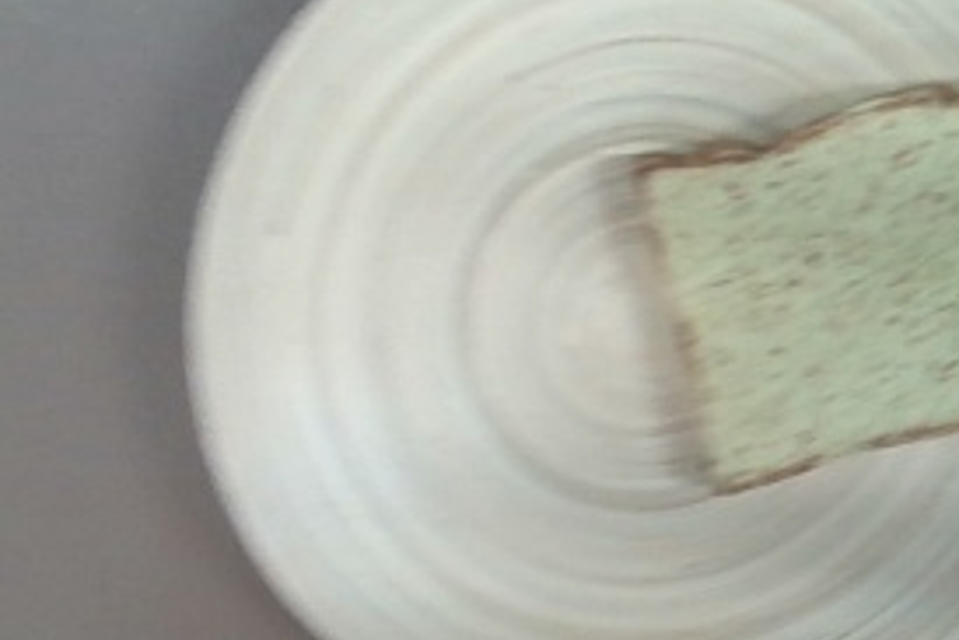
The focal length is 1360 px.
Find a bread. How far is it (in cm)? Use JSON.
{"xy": [904, 271], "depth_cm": 43.1}
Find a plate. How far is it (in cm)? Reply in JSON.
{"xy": [435, 393], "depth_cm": 47.0}
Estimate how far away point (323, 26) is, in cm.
40.6
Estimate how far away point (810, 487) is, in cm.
47.8
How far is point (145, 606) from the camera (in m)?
0.503
